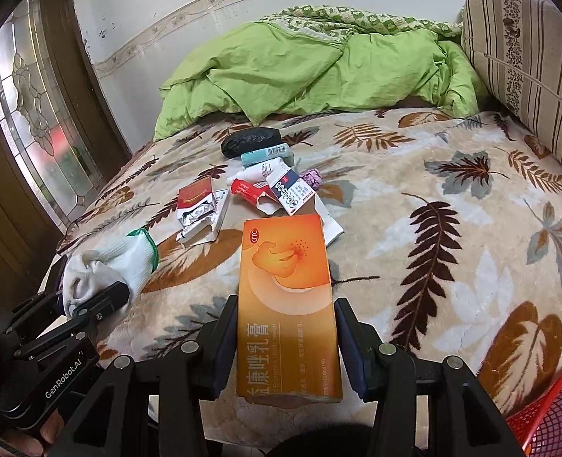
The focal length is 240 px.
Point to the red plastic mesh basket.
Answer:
(561, 417)

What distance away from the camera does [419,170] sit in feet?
0.968

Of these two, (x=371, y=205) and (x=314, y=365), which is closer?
(x=314, y=365)

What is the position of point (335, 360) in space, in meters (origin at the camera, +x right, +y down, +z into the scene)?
(0.023, 0.056, 0.088)

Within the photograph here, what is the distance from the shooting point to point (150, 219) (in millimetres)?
367

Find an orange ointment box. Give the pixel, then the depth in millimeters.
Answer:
(287, 301), 107 millimeters

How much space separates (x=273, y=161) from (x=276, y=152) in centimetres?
1.5

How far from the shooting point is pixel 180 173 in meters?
0.470

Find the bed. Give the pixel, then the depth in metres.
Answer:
(445, 243), 0.192 metres

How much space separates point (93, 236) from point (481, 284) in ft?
2.057

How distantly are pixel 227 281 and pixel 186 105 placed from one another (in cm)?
66.6

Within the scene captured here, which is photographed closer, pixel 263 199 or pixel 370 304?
pixel 370 304

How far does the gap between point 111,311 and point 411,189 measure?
33.9 centimetres

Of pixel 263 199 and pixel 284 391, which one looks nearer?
pixel 284 391

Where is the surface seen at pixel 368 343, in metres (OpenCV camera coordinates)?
(0.033, 0.043, 0.078)

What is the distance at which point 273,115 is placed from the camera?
0.623m

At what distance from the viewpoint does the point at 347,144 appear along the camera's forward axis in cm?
40.4

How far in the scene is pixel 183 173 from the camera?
1.531 feet

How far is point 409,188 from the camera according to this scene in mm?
272

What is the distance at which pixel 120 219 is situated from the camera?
0.400m
